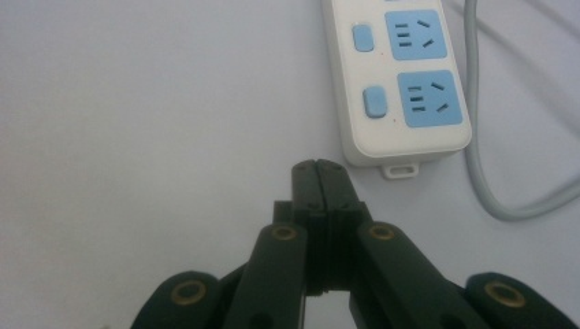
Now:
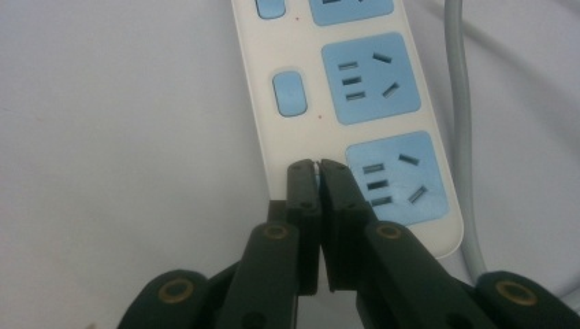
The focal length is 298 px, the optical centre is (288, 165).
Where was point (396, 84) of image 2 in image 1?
[431, 40]
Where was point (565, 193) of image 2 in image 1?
[542, 138]
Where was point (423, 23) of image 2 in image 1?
[448, 16]
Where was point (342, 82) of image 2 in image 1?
[397, 35]
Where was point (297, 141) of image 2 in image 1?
[366, 67]
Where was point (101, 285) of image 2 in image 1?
[211, 160]
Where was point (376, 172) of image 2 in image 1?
[416, 91]
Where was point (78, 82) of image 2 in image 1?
[208, 26]
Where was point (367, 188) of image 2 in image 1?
[409, 101]
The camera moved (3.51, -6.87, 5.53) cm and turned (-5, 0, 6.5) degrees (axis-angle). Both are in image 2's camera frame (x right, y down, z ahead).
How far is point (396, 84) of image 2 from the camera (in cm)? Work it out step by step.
Match in image 1: (431, 40)
Lens distortion: small
With the camera's turn undone = (431, 40) rotated by (5, 0, -6.5) degrees = (420, -8)
Parallax in y = -8 - 84 = -92 px
Pixels from centre = -8 - 165 = -173 px
Depth = (focal length * move down - pixels from centre * move ahead) / parallax = (298 * (-6.87) - (-173) * 5.53) / (-92) = (-2047.26 - (-956.69)) / (-92) = -1090.57 / (-92) = 11.9 cm
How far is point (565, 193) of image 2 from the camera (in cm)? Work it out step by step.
Match in image 1: (542, 138)
Lens distortion: small
With the camera's turn undone = (542, 138) rotated by (5, 0, -6.5) degrees = (540, 82)
Parallax in y = 82 - 193 = -111 px
Pixels from centre = 82 - 165 = -83 px
Depth = (focal length * move down - pixels from centre * move ahead) / parallax = (298 * (-6.87) - (-83) * 5.53) / (-111) = (-2047.26 - (-458.99)) / (-111) = -1588.27 / (-111) = 14.3 cm
